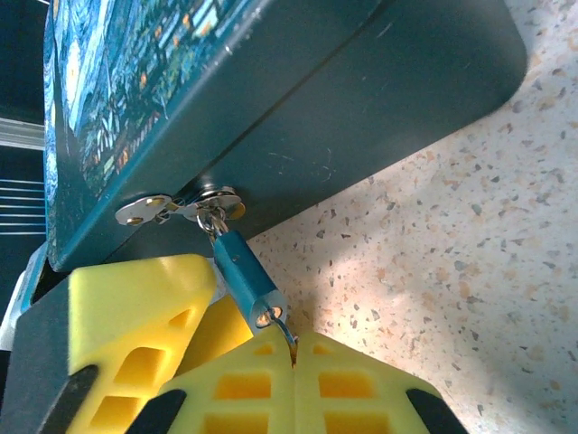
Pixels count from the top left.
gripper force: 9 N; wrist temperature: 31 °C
I'd like the distance from the camera to the hasp @ (180, 207). 4.0 inches
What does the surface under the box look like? It is a pale, speckled surface, like terrazzo or stone.
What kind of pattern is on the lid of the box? A swirling, painting-like print
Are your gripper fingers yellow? Yes, your gripper fingers are yellow.
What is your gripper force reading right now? 9 N
